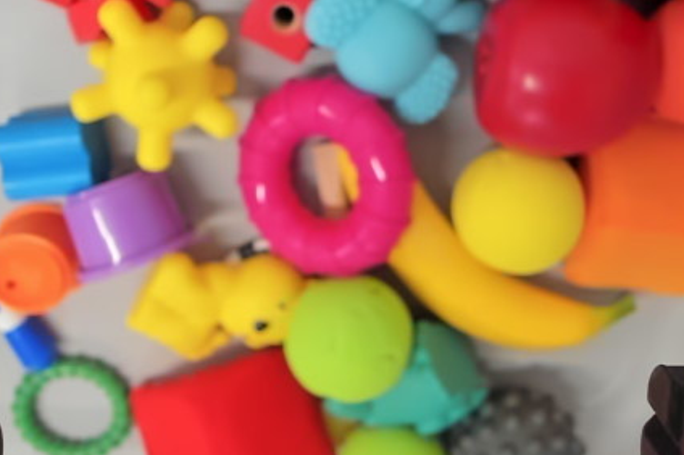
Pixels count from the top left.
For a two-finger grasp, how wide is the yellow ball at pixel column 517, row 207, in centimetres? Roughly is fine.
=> About 6 cm
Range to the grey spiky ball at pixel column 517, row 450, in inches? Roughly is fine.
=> About 16 in
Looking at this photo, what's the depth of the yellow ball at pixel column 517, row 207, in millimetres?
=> About 368 mm
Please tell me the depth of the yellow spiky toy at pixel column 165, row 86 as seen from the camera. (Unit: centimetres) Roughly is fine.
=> About 34 cm
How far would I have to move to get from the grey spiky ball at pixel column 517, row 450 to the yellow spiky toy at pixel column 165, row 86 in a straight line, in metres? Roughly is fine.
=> About 0.24 m
